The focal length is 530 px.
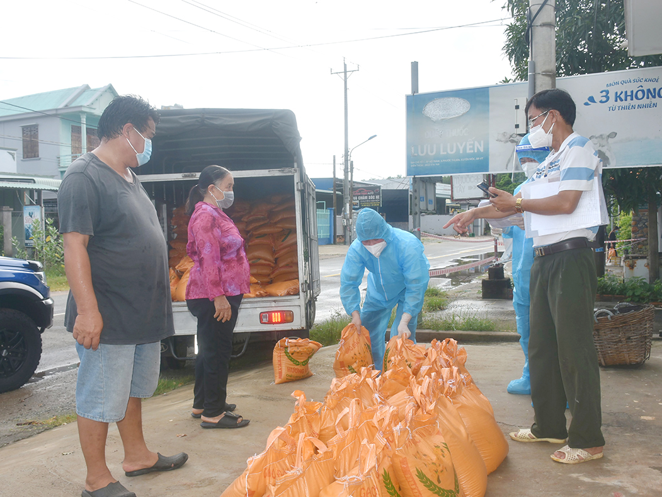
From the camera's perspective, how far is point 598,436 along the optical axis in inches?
105

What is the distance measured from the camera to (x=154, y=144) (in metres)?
5.64

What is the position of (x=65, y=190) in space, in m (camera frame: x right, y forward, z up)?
(-1.19, 2.40, 0.26)

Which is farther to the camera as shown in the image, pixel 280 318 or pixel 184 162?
pixel 184 162

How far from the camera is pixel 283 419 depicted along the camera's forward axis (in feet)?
12.1

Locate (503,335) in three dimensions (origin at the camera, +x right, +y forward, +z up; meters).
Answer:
(2.05, 6.35, -1.03)

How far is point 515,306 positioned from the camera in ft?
13.5

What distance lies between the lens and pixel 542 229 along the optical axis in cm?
279

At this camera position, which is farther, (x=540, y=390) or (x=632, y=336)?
(x=632, y=336)

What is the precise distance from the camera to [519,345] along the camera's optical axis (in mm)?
5987

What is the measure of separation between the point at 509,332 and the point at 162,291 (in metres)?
4.86

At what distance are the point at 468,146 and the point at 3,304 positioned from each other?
570cm

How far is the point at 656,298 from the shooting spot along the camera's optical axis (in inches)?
322

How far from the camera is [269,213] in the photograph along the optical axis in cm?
637

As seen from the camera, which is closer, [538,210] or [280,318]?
[538,210]

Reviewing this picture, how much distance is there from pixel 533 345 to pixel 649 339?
2095 millimetres

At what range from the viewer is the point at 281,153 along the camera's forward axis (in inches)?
249

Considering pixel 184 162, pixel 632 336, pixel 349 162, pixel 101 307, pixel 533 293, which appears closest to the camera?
pixel 101 307

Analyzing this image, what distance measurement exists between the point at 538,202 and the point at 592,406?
3.42ft

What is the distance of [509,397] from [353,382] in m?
1.96

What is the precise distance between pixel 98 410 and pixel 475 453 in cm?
170

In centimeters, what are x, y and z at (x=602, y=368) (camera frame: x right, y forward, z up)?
(228, 448, -101)

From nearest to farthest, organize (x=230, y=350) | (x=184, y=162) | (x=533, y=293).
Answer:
1. (x=533, y=293)
2. (x=230, y=350)
3. (x=184, y=162)
